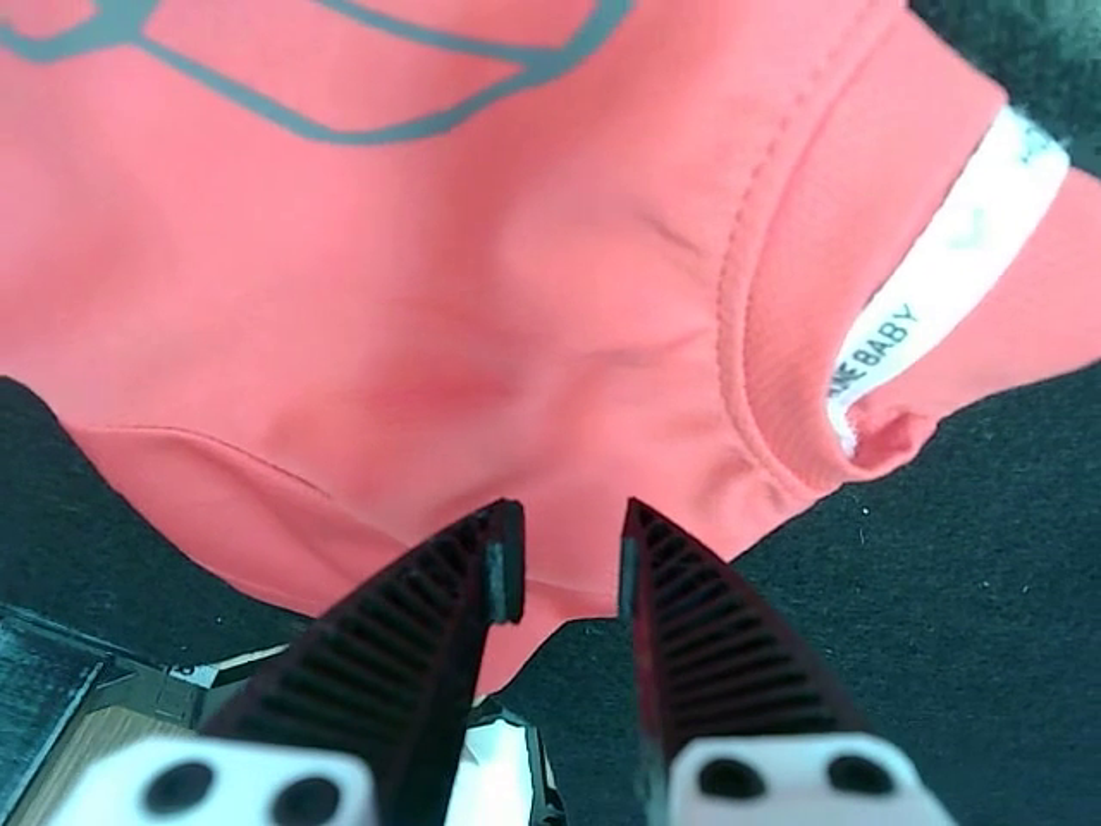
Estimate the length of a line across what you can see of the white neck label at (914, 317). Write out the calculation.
True size ≈ 5.2 cm
Edges: (835, 433), (1043, 131)
Size in the image = √((1043 − 835)² + (433 − 131)²) = 367 px
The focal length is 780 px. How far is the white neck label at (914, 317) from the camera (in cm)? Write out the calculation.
Depth = focal length × true size ÷ size in the image = 780 × 5.2 ÷ 367 = 11.1 cm
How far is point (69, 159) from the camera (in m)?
0.139
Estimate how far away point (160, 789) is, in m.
0.072
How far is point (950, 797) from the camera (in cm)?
26.2
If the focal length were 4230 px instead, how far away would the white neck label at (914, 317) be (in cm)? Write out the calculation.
Depth = focal length × true size ÷ size in the image = 4230 × 5.2 ÷ 367 = 59.9 cm
